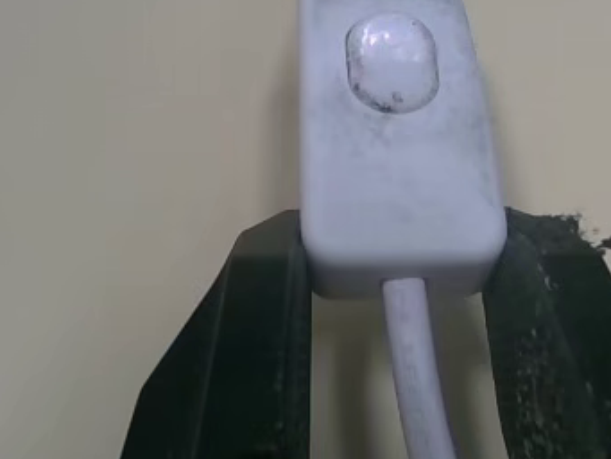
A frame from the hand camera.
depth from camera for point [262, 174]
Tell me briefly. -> Estimated at 11.6cm.
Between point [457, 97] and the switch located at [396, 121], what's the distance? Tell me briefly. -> About 0.9cm.
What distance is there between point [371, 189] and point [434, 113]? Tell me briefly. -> Close to 1.3cm.
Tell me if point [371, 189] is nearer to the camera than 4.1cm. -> nope
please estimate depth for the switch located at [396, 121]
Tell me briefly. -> 8.9cm from the camera.
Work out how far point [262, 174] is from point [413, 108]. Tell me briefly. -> Best guess: 3.5cm.
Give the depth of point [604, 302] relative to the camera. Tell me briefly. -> Maybe 7.0cm.
